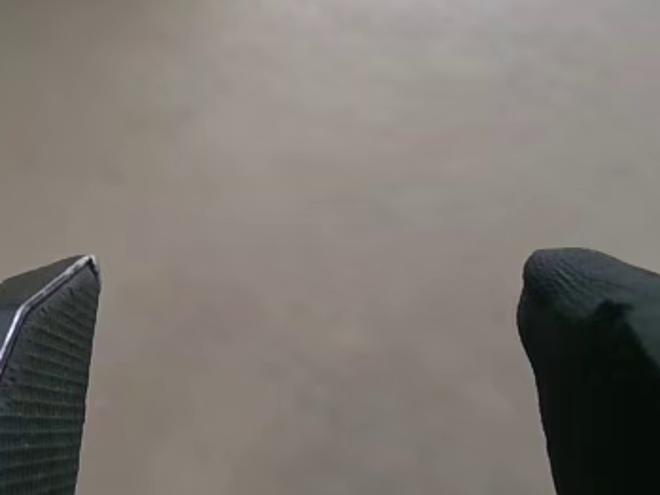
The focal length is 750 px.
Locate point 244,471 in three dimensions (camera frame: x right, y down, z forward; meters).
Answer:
(-0.013, 0.032, 0.109)

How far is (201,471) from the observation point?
108 millimetres

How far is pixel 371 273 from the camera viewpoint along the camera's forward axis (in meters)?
0.133

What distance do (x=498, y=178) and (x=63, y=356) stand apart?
3.62 inches

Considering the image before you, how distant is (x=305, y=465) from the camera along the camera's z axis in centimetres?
11.0

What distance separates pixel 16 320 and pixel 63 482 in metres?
0.019

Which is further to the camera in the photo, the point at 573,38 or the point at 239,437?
the point at 573,38

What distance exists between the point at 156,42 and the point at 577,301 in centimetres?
11.3

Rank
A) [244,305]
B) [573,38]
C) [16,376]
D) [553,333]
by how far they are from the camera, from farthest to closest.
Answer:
1. [573,38]
2. [244,305]
3. [553,333]
4. [16,376]

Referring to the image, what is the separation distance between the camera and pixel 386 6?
0.565 ft

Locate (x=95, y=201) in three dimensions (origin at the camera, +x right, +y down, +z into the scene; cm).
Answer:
(-4.5, -0.9, 13.9)

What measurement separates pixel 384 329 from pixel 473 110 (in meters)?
0.055

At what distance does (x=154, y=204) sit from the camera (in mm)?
139

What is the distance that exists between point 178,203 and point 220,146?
0.016m

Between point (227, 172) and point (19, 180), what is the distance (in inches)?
1.61

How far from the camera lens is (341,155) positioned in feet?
0.486

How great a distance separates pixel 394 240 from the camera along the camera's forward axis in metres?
0.137

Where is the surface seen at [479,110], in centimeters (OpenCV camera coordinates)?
(3.0, -2.8, 15.6)

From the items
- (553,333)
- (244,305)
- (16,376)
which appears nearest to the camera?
(16,376)

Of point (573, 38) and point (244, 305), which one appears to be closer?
point (244, 305)

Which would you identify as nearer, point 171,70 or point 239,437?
point 239,437

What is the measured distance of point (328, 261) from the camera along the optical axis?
13.4 cm

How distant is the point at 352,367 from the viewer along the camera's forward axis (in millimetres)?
121
